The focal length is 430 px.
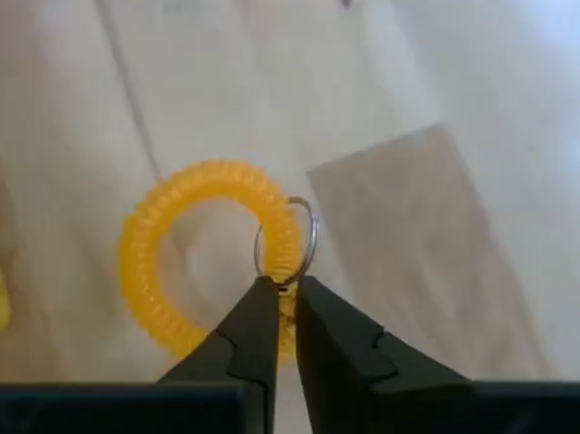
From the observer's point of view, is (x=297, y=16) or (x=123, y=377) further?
(x=297, y=16)

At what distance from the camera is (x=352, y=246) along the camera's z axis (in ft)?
0.422

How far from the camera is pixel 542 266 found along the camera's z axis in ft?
0.432

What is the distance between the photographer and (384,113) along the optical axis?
0.446 ft

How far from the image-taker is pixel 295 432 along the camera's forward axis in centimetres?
11.9

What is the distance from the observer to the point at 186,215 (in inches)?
4.97

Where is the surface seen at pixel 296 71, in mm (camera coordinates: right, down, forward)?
(2, -46, 136)

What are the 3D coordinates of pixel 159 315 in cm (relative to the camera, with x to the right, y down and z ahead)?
(-3.5, 2.6, 11.0)

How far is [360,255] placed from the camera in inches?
5.05

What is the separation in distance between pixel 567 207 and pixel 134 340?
0.136 m

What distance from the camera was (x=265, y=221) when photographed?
0.116m

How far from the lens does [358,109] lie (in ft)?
0.445

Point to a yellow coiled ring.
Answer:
(210, 250)

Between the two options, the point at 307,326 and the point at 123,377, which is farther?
the point at 123,377

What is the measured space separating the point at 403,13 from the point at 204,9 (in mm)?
65

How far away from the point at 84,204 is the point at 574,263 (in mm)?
148

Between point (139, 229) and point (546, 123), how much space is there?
0.419ft

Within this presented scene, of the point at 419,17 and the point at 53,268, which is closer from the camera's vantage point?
the point at 53,268
